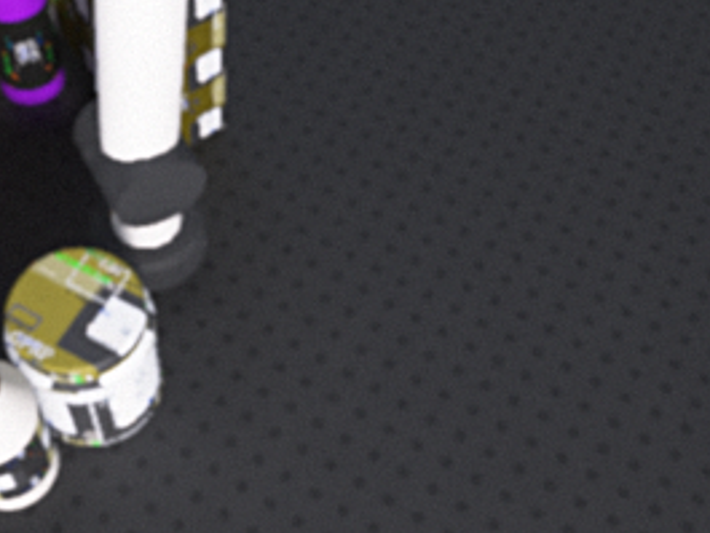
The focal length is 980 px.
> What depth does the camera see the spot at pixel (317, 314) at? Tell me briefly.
The camera is 65.4 centimetres from the spot at pixel (317, 314).
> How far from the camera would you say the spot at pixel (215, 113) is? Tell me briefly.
Maybe 70.0 centimetres.
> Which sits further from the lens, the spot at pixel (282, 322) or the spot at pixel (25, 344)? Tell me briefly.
That would be the spot at pixel (282, 322).
